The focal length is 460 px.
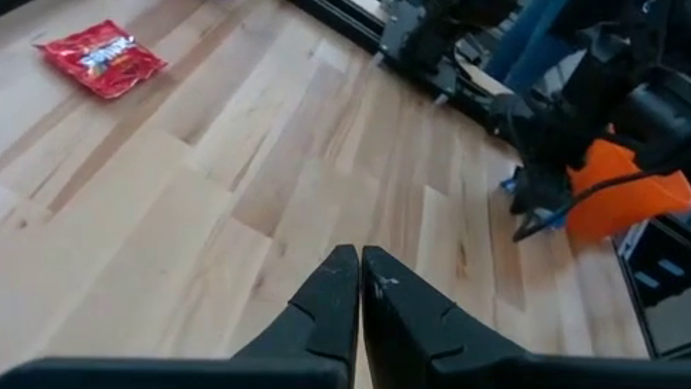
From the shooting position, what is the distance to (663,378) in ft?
0.121

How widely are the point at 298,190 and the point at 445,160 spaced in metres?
0.234

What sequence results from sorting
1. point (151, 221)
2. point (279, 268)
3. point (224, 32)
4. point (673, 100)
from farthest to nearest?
1. point (224, 32)
2. point (673, 100)
3. point (279, 268)
4. point (151, 221)

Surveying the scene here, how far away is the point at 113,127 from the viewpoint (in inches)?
13.53

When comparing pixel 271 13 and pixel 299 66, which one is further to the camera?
pixel 271 13

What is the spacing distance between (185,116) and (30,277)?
0.185 m

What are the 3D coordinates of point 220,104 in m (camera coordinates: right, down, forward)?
(-0.117, -0.083, 0.422)

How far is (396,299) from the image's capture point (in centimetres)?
7.8

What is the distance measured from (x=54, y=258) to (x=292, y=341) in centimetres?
26.3

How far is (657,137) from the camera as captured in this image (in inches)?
15.79

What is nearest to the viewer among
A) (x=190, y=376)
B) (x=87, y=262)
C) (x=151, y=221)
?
(x=190, y=376)

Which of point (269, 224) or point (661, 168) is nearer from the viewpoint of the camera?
point (269, 224)

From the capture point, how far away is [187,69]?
1.404ft

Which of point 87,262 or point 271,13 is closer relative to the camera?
point 87,262

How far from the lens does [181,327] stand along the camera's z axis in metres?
0.282

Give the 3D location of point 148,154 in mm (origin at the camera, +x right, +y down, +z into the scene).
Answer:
(-151, -31, 346)

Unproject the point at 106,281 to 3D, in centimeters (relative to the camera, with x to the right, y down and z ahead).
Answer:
(-14.6, 5.3, 27.4)

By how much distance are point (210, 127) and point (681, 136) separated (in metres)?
0.394

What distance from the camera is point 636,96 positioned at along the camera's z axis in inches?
16.39

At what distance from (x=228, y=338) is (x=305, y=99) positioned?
0.934ft

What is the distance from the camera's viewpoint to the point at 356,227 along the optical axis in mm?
419

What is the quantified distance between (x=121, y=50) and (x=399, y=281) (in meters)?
0.385

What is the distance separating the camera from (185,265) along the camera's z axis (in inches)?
12.11
